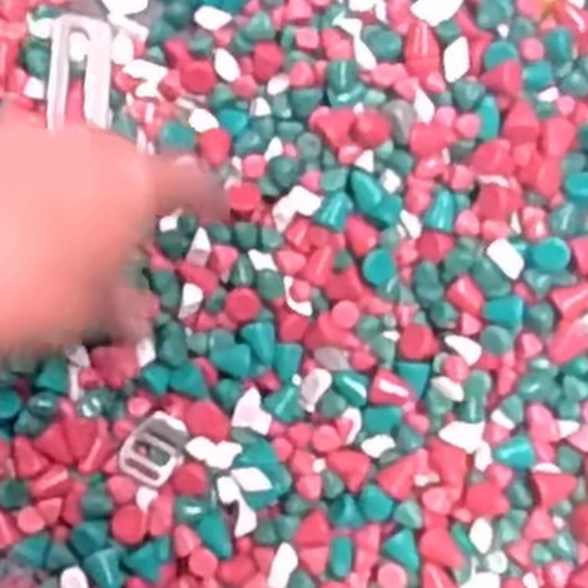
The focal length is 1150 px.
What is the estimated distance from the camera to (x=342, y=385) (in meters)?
0.476

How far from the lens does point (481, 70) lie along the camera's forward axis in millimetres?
463

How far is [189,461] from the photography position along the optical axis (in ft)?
1.541

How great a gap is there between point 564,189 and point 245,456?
16.6 cm

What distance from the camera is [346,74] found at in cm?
46.3

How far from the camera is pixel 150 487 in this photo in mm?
462

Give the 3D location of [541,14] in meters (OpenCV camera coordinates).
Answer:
(0.101, -0.115, 0.474)

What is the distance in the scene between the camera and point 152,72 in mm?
486

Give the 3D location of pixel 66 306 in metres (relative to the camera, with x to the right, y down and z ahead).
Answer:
(-0.063, 0.004, 0.319)

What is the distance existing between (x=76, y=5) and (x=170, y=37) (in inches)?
1.66

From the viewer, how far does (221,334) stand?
1.576 feet

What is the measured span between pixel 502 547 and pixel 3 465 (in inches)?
7.80

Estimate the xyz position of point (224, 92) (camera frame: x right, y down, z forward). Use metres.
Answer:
(-0.029, -0.084, 0.481)

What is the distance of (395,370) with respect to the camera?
473mm

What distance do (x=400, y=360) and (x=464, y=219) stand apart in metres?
0.062

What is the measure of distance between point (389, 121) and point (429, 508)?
154 mm

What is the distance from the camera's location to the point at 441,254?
0.470 meters

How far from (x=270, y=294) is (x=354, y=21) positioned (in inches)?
4.57
